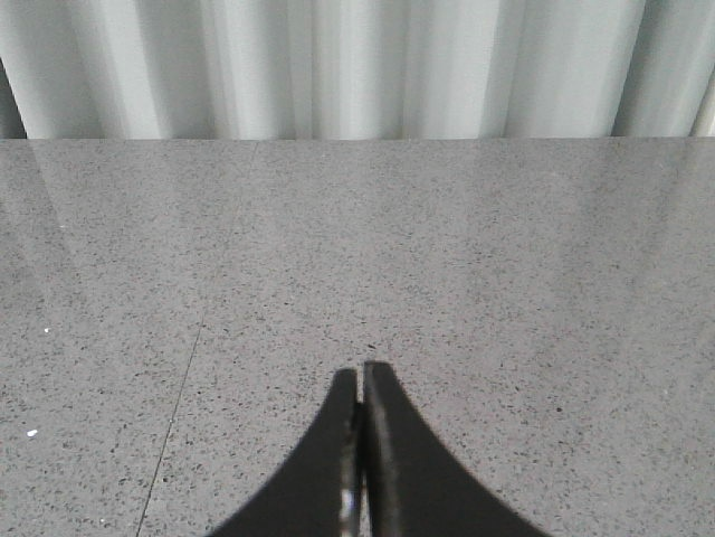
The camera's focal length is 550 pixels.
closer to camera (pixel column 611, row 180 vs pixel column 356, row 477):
Pixel column 356, row 477
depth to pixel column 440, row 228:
51.0 centimeters
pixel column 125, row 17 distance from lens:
58.7 centimeters
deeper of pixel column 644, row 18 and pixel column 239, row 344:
Pixel column 644, row 18
